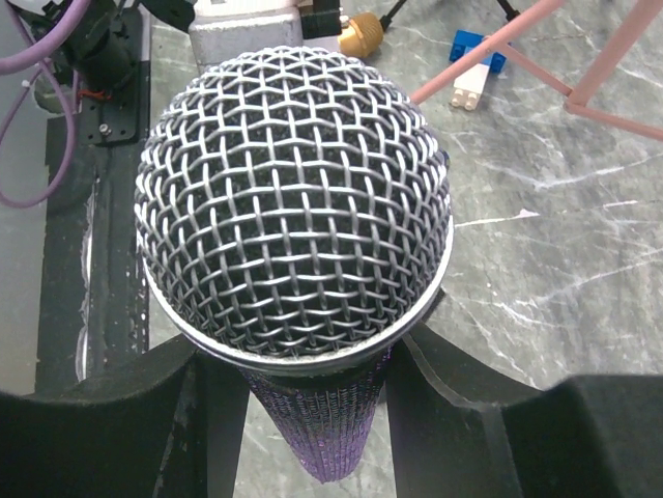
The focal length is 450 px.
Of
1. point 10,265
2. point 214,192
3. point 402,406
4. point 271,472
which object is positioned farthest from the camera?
point 10,265

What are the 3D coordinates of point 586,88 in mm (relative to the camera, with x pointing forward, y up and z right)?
(447, 161, 257)

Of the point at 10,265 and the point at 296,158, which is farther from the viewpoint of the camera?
the point at 10,265

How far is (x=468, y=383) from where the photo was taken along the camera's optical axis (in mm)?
74

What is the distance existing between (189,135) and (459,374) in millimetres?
60

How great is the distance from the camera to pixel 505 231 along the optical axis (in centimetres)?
48.2

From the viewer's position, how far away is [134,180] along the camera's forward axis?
1.727 feet

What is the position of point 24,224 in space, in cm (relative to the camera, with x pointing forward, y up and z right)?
(51.7, 2.8, -35.5)

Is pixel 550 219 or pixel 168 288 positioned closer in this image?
pixel 168 288

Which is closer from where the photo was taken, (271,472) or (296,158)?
(296,158)

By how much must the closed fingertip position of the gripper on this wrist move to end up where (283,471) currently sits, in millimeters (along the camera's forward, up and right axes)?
(280, -195, -41)

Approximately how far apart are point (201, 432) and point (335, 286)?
4.3 centimetres

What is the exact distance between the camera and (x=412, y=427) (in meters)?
0.086

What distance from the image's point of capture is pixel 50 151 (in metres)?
0.542

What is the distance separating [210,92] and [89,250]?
50.2cm

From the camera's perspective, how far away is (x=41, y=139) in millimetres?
549

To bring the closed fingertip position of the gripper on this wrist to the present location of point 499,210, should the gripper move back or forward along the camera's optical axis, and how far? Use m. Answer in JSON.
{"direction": "forward", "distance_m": 0.340}

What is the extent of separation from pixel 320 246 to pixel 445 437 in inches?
1.24

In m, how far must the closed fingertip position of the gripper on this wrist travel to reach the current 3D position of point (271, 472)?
0.346

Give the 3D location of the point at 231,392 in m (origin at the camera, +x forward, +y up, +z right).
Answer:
(0.110, -0.035, -0.024)

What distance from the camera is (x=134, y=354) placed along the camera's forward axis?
0.470 metres

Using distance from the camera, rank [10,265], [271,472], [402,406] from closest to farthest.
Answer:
[402,406] → [271,472] → [10,265]

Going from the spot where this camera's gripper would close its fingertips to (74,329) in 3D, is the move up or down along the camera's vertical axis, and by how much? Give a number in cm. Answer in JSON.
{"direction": "down", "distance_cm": 6.7}

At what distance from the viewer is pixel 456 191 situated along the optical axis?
499 mm

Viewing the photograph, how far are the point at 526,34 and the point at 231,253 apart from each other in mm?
612

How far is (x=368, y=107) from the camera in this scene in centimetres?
7.0

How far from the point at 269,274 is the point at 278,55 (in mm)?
35
